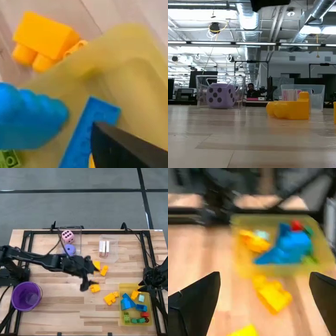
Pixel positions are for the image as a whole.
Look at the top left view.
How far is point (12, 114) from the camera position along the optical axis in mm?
211

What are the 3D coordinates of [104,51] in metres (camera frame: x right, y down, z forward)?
(0.017, -0.030, 0.275)

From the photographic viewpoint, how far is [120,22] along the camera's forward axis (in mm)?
319

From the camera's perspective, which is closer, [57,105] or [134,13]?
[57,105]

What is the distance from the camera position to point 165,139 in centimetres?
28.6

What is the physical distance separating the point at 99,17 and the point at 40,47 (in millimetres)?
75

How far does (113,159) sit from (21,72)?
0.272 metres

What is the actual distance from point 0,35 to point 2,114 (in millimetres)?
192

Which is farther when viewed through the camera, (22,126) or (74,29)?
(74,29)

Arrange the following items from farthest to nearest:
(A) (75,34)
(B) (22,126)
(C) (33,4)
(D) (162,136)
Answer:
(C) (33,4)
(A) (75,34)
(D) (162,136)
(B) (22,126)

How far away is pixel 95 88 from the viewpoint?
314mm

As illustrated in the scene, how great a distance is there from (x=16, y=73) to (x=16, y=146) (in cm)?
11.3

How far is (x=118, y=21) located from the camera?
32.0 centimetres

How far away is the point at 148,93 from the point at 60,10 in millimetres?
139

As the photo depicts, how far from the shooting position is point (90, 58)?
0.276 meters

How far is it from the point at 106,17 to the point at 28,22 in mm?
87

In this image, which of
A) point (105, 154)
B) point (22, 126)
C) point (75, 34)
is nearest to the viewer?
point (105, 154)

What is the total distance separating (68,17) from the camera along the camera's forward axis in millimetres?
340

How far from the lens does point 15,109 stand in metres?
0.210

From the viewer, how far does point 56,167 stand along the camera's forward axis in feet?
1.019

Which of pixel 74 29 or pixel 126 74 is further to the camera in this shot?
pixel 74 29

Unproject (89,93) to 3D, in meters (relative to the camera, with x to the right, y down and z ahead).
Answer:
(0.004, 0.011, 0.315)

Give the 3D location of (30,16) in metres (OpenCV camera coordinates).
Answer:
(-0.061, -0.078, 0.319)
